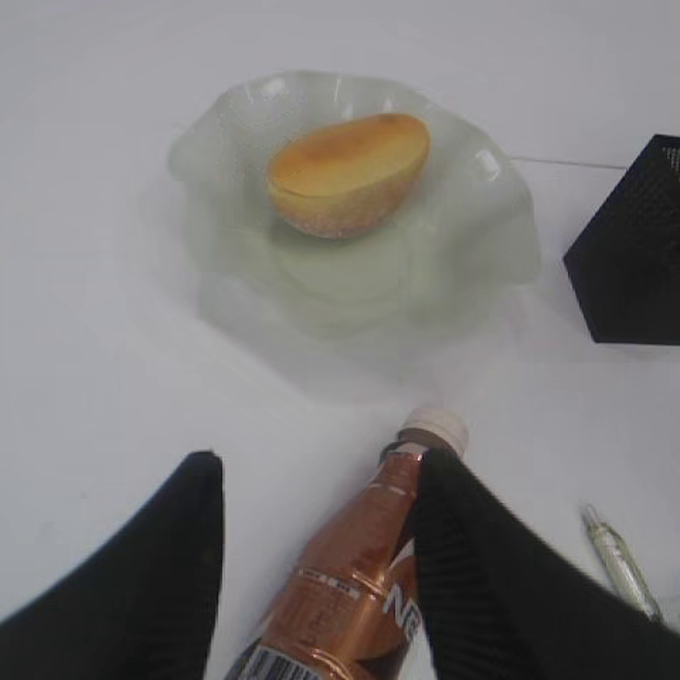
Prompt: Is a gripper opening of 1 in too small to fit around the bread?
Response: Yes

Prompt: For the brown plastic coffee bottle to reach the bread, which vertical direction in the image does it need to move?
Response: Up

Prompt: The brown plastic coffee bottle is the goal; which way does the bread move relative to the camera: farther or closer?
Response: Closer

